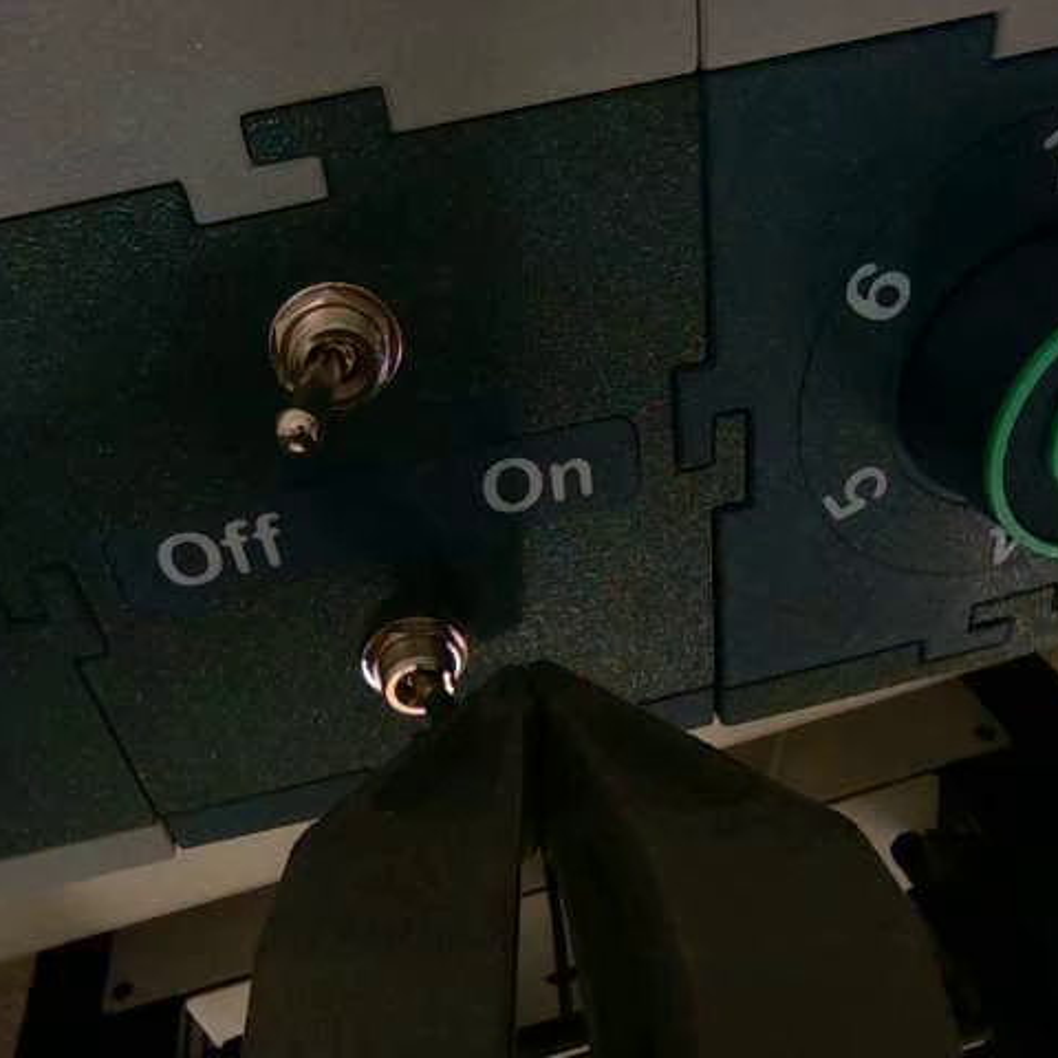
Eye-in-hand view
For this photo, is the twin toggle or the bottom switch closer to the camera? Use a full sentence.
Between the twin toggle and the bottom switch, the one more in the foreground is the twin toggle.
Measured side to side, is the bottom switch larger than 0.04 m? Return a boolean.
false
